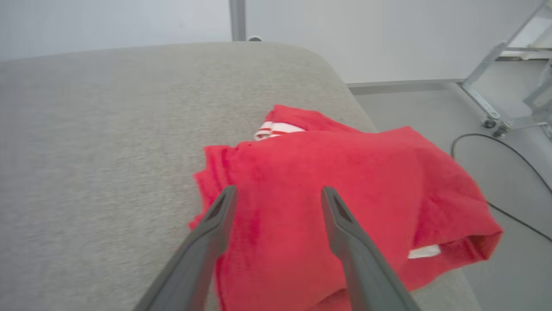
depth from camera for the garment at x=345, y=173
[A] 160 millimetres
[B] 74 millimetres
[A] 160 millimetres

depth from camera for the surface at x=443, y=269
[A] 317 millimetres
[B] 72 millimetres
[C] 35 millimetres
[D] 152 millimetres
[D] 152 millimetres

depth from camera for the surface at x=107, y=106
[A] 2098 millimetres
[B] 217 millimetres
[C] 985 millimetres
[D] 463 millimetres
[B] 217 millimetres

